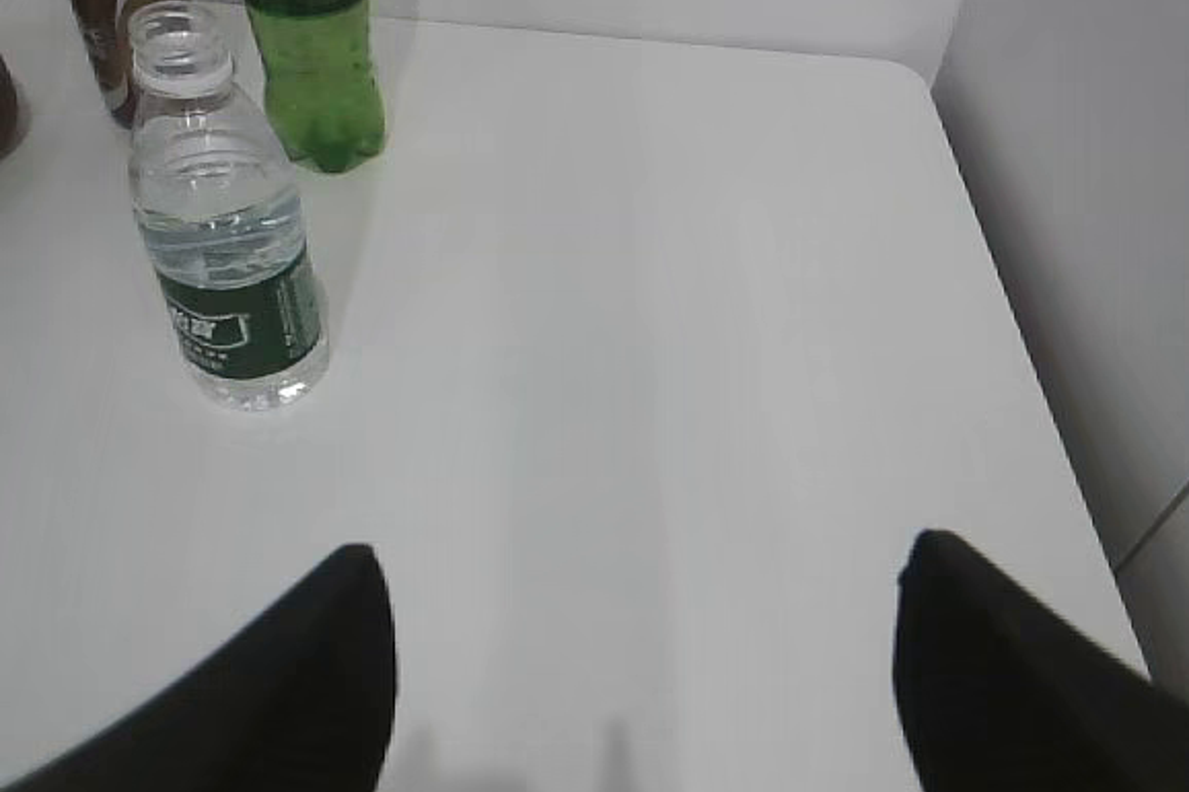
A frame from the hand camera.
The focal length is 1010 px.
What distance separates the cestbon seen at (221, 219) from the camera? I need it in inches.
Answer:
I'd estimate 14.1 inches.
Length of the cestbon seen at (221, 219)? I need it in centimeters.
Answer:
It measures roughly 16.0 centimeters.
